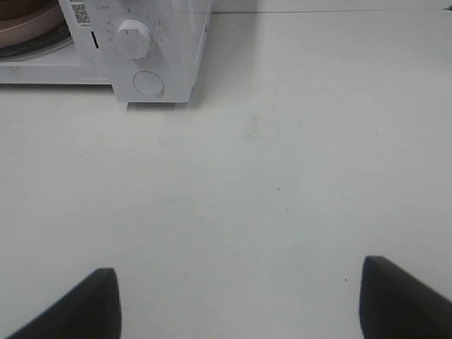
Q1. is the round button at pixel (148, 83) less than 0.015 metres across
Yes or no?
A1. No

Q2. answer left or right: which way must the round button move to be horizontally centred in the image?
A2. right

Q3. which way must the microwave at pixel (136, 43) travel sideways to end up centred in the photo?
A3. right

